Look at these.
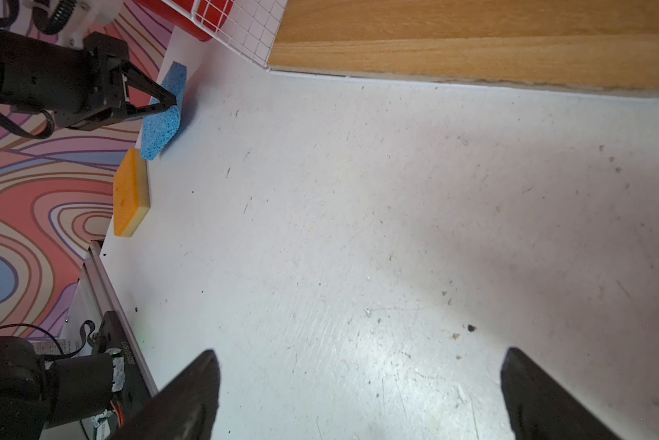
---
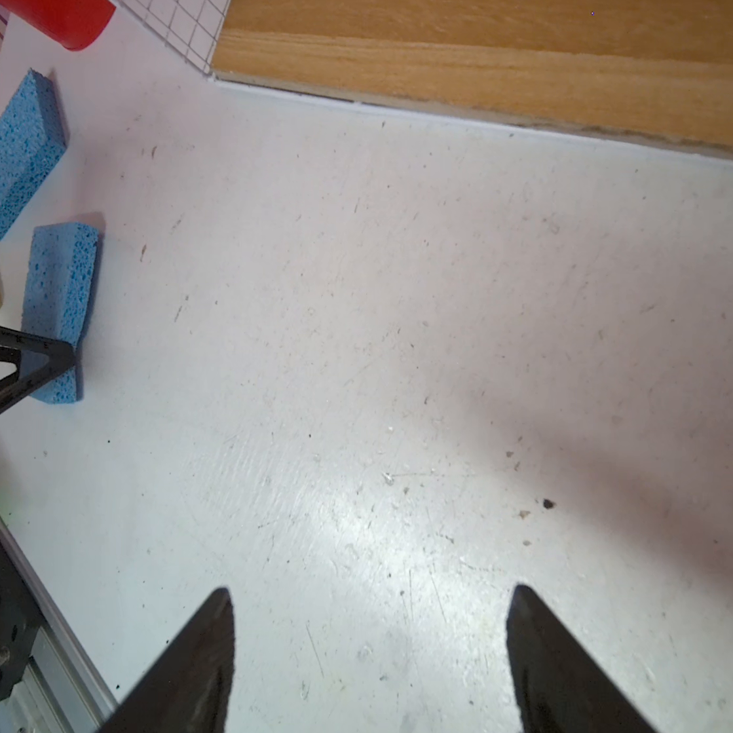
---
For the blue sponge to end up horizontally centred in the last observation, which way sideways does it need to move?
Right
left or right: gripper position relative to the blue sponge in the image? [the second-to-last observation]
Right
